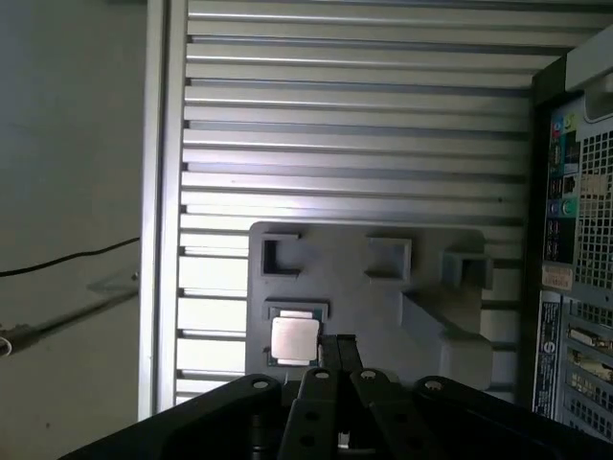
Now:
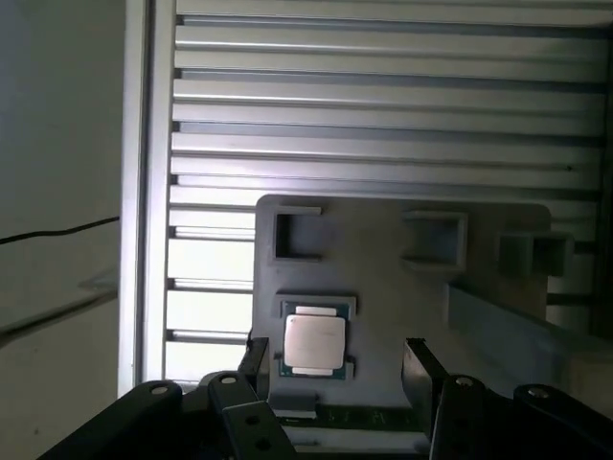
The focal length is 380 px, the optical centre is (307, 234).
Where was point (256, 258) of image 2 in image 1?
[249, 272]
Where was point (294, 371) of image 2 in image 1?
[279, 362]
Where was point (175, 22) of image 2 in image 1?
[185, 83]
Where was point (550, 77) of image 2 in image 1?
[484, 127]
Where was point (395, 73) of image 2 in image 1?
[361, 124]
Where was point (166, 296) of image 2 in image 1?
[177, 302]
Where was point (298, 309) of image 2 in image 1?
[282, 313]
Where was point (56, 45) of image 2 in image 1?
[66, 62]
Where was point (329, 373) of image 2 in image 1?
[307, 363]
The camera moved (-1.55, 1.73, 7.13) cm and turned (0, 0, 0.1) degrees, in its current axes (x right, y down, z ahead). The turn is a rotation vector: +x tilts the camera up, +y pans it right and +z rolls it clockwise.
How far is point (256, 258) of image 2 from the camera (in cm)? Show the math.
Same point in image 1: (249, 272)
Lens distortion: small
Without the rotation = (249, 272) rotated by (0, 0, -0.1) degrees = (249, 272)
Disparity in y = 272 - 258 = 14 px
Pixels from centre = 272 - 234 = 38 px
Depth = (focal length * move down - pixels from centre * move ahead) / disparity = (380 * 1.73 - 38 * 7.13) / 14 = (657.4 - 270.94) / 14 = 386.46 / 14 = 27.6 cm
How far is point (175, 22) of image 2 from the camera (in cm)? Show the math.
Same point in image 1: (185, 83)
Lens distortion: small
Without the rotation = (185, 83) rotated by (0, 0, -0.1) degrees = (185, 83)
Disparity in y = 83 - 22 = 61 px
Pixels from centre = 83 - 234 = -151 px
Depth = (focal length * move down - pixels from centre * move ahead) / disparity = (380 * 1.73 - (-151) * 7.13) / 61 = (657.4 - (-1076.63)) / 61 = 1734.03 / 61 = 28.4 cm
